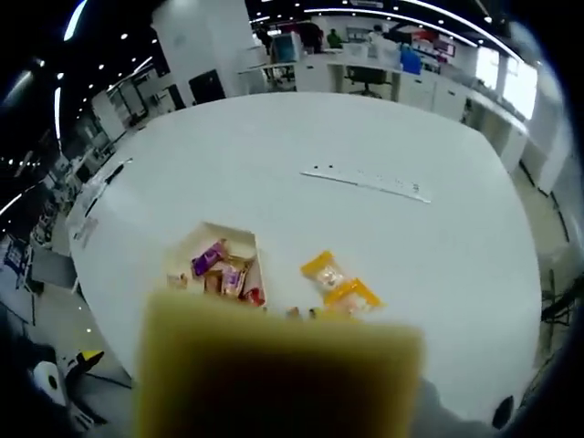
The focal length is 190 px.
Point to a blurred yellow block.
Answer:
(274,370)

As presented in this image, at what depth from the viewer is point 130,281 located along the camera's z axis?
0.311 m

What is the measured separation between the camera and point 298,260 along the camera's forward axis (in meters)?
0.296

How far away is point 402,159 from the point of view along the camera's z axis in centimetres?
39.9

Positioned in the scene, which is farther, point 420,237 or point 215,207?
point 215,207

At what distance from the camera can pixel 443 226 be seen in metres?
0.280

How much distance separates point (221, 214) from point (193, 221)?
0.225ft

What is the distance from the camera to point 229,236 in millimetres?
317

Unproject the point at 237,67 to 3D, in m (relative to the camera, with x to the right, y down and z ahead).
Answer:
(-0.721, -2.188, 1.942)

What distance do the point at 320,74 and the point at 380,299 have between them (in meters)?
2.246

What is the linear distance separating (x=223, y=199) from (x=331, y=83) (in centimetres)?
218.3

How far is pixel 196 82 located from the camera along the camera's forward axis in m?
1.820

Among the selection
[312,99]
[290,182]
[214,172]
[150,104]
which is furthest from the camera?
[150,104]

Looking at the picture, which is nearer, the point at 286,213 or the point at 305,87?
the point at 286,213

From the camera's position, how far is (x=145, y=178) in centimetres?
55.3

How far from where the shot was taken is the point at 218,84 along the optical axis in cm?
195.2

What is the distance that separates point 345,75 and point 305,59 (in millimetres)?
1005

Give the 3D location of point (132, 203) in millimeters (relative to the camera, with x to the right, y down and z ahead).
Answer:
(-519, -66, 478)
